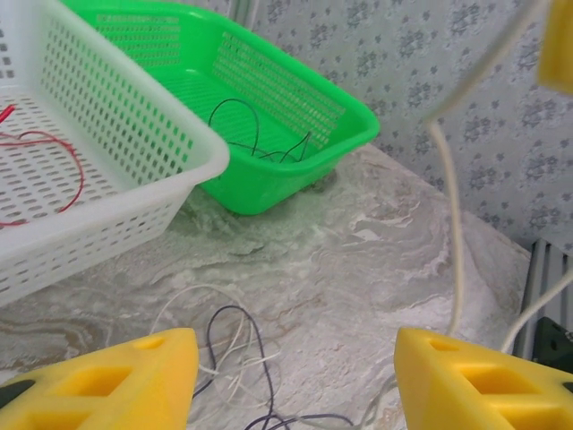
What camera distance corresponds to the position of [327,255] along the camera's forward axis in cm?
38.9

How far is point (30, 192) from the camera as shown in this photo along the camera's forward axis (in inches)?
12.22

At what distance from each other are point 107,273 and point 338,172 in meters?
0.34

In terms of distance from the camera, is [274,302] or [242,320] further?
[274,302]

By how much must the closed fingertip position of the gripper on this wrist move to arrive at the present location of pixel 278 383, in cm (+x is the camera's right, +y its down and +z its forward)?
(-1.1, 9.5, 17.7)

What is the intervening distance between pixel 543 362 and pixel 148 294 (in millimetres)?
407

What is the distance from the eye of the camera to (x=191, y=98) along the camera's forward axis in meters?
0.53

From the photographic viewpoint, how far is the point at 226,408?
245 mm

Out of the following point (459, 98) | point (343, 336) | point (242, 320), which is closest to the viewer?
point (242, 320)

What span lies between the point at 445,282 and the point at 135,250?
34.8 cm

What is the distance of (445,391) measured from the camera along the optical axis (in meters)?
0.07

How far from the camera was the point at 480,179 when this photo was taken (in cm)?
61.5

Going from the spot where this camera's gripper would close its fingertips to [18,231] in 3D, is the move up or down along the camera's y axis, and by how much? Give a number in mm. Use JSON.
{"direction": "up", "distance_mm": 27}

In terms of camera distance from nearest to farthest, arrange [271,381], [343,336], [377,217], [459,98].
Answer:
[271,381]
[343,336]
[377,217]
[459,98]

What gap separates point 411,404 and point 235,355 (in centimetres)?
21.4

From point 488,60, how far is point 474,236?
0.27 meters

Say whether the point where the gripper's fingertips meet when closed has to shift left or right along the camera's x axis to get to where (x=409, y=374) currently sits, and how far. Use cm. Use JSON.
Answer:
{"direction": "right", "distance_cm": 2.7}

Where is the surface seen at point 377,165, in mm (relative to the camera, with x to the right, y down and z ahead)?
(143, -83, 583)

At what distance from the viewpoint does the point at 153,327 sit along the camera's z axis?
26.9 cm

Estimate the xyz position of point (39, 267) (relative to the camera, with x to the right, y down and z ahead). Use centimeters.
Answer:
(-16.1, 3.3, 22.3)

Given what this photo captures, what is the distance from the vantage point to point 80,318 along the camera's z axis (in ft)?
0.84

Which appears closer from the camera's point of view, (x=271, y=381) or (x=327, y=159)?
(x=271, y=381)

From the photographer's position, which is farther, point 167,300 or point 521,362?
point 167,300

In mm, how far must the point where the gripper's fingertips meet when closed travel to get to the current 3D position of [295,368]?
210

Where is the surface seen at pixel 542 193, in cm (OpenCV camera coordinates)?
(41.1, -3.5, 56.9)

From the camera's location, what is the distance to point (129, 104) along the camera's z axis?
0.33 meters

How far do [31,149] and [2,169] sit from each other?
39 mm
